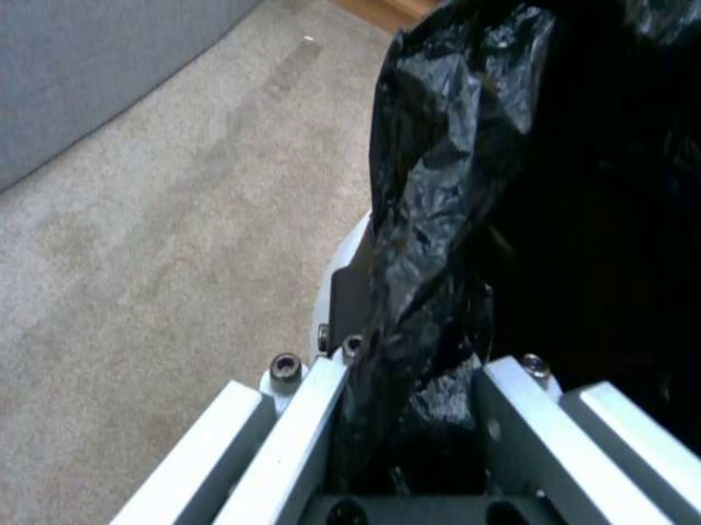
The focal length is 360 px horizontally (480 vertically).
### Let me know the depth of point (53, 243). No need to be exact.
0.42 m

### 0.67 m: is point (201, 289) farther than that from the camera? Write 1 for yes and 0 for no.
0

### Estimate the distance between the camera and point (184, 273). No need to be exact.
0.44 m

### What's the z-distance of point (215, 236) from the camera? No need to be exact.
0.48 m

